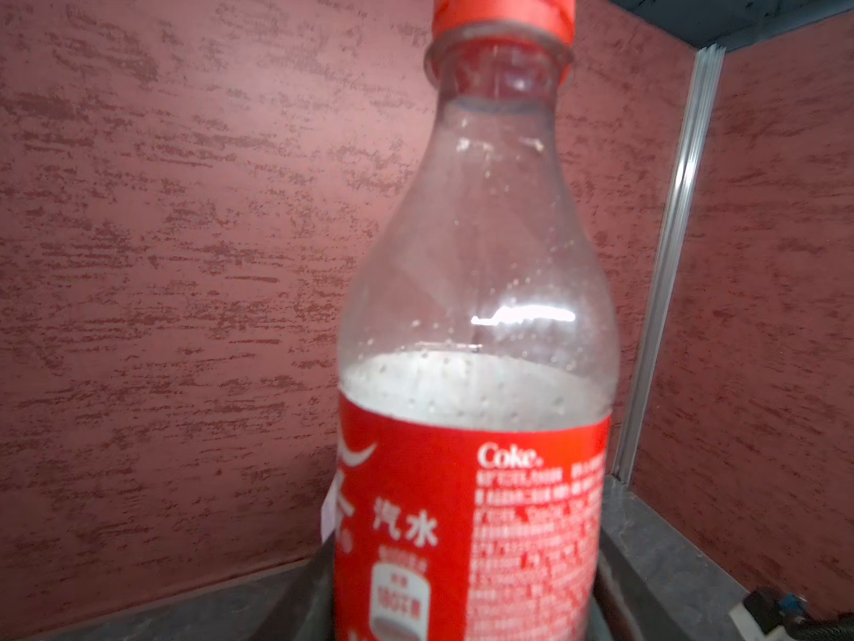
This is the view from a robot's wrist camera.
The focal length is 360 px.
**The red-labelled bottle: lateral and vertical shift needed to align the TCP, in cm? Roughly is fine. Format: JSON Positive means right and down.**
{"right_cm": 0, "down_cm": -4}

